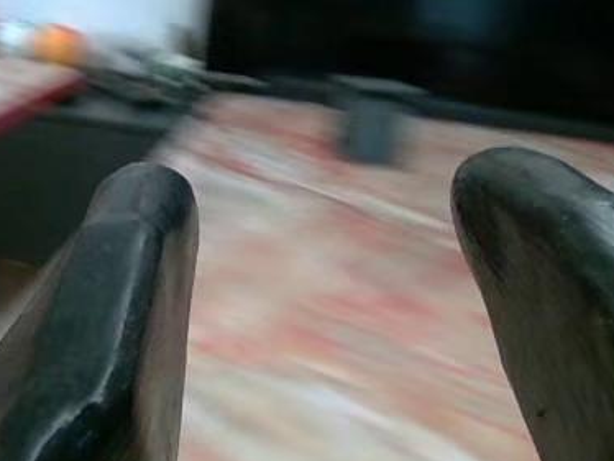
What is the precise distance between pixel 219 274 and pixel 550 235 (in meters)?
0.376

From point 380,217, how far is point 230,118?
32.8 centimetres

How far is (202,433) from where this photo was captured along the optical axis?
299mm

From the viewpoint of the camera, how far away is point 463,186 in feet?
0.335

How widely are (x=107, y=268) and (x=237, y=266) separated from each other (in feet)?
1.290

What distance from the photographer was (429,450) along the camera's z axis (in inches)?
12.45

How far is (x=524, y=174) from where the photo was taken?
0.292 ft

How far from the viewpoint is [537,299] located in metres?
0.082

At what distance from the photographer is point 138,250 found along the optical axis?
0.068m

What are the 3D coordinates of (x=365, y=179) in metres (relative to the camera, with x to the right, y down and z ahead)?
(0.058, -0.053, 0.686)

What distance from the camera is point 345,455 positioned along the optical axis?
30.4 centimetres

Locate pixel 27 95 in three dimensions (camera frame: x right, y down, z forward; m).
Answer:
(-0.364, -0.175, 0.817)

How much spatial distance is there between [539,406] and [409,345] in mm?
318

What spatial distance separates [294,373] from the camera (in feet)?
1.159

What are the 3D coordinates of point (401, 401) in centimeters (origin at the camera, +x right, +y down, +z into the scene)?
(4.7, 8.7, 34.8)

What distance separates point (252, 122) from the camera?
2.739ft
